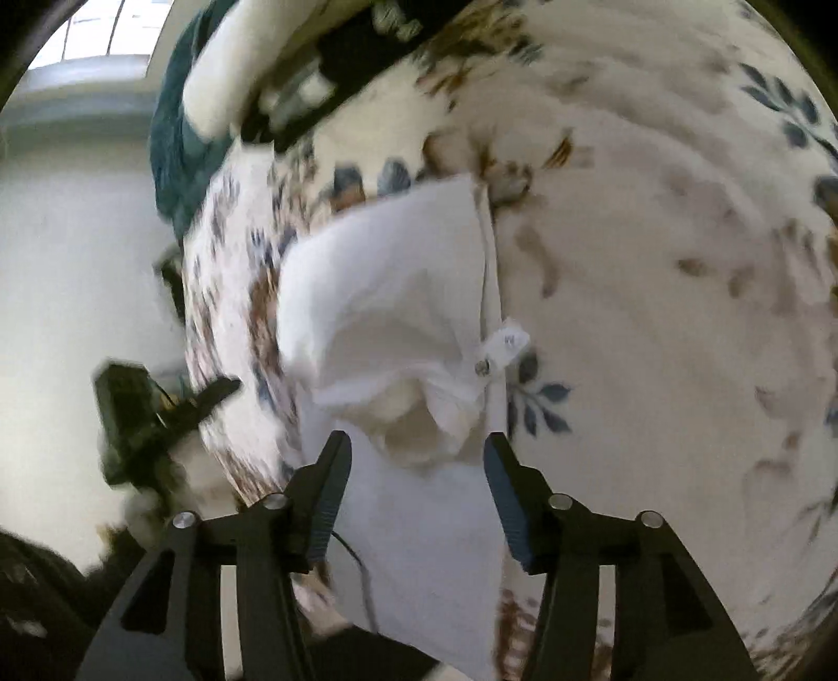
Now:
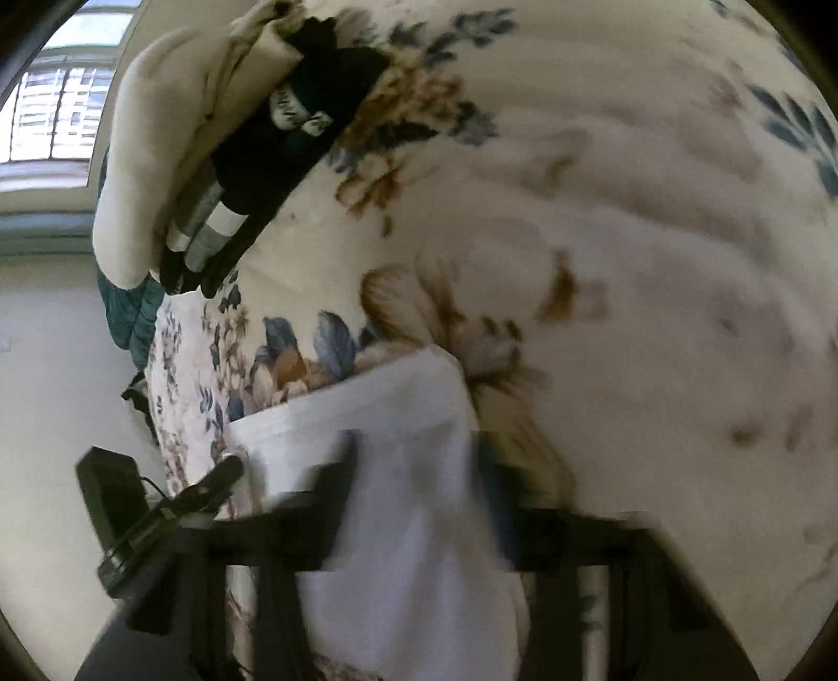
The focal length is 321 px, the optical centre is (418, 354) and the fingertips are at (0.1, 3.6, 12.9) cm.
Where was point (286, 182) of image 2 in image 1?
[375, 66]
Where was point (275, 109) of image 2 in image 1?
[378, 13]
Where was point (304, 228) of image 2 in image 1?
[383, 102]
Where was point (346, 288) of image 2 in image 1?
[412, 143]
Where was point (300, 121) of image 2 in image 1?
[396, 26]
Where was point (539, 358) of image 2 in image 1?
[543, 189]
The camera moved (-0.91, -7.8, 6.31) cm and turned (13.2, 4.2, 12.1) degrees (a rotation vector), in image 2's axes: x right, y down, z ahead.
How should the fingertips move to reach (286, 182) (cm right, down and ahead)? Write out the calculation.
Match in image 1: (375, 66)
Lens distortion: too large to triangulate
Estimated depth ≈ 24.3 cm
Right of the camera ≈ -12.1 cm
Down from the camera ≈ -15.7 cm
From the fingertips = (right, down, depth) - fingertips = (-12.1, -15.7, 24.3) - (0.1, 3.6, 12.9) = (-12.2, -19.3, 11.4) cm
If I closed now, would that point be between the fingertips? no
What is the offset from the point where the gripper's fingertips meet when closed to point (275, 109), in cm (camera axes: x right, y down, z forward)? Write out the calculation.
Match in image 1: (378, 13)
Lens distortion: too large to triangulate
Estimated depth ≈ 18.0 cm
Right of the camera ≈ -11.4 cm
Down from the camera ≈ -19.5 cm
From the fingertips = (right, down, depth) - fingertips = (-11.4, -19.5, 18.0) - (0.1, 3.6, 12.9) = (-11.5, -23.1, 5.1) cm
If I closed now, would that point be between the fingertips? no
